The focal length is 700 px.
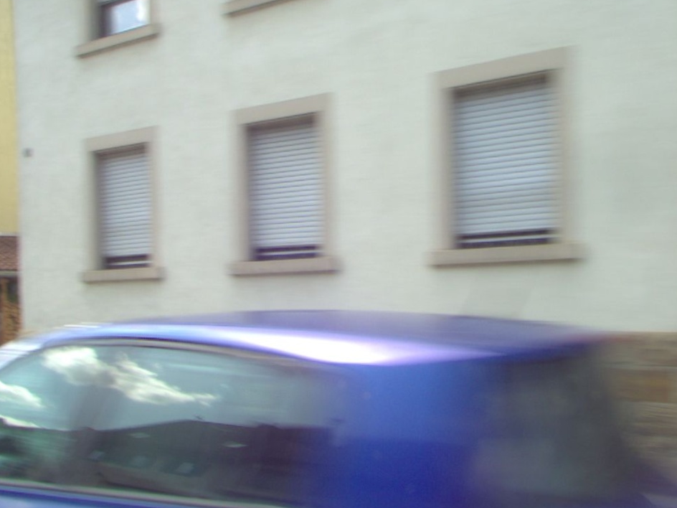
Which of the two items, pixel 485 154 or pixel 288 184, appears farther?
pixel 288 184

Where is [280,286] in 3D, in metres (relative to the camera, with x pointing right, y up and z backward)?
(-0.67, -0.36, -7.98)

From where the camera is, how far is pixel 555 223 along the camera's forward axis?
6.70 meters

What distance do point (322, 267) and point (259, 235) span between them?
3.61 feet

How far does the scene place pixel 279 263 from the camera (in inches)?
311

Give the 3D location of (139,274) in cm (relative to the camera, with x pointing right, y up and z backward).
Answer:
(-255, -26, -893)

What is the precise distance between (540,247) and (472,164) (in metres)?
1.11

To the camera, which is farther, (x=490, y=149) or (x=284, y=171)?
(x=284, y=171)

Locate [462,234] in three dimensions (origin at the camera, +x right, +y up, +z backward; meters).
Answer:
(1.24, 0.18, -7.16)

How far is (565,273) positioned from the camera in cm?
651

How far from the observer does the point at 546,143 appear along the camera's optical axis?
22.4ft

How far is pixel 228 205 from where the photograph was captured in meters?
8.39

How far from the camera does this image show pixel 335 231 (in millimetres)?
7658

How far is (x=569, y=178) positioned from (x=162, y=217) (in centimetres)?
491

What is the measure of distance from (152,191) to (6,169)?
1277 centimetres

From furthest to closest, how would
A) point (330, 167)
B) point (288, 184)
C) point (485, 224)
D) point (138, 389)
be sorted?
point (288, 184) → point (330, 167) → point (485, 224) → point (138, 389)

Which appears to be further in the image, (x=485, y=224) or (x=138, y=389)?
(x=485, y=224)

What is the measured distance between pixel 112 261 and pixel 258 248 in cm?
246

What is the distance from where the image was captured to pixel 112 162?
31.5 feet

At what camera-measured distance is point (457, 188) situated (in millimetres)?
7187

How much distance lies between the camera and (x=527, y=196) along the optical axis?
6.88 metres

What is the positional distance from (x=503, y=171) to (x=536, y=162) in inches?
12.2

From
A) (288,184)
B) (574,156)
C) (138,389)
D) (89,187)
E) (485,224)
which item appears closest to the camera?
(138,389)
